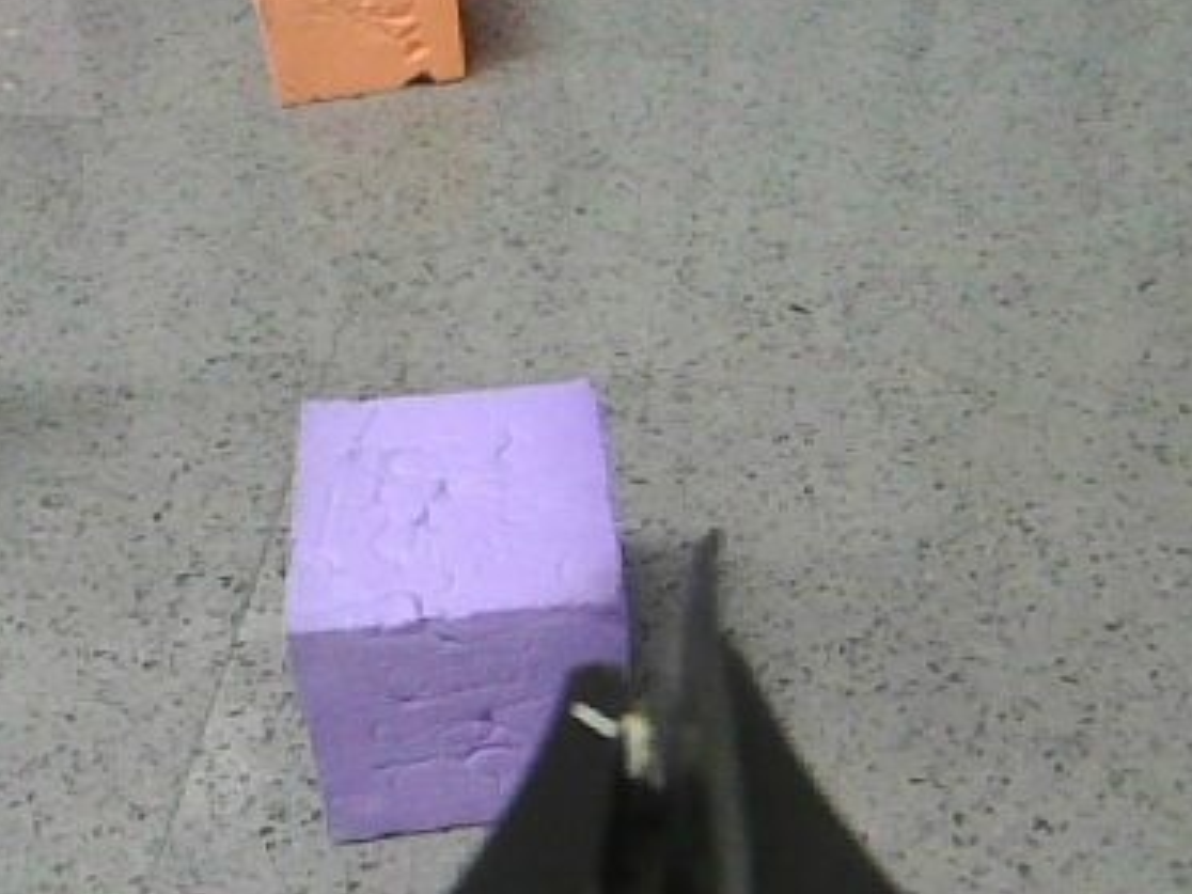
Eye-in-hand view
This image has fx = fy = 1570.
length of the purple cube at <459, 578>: 8.1 centimeters.
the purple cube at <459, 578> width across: 5.6 centimeters.
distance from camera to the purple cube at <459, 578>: 27.4 centimeters.
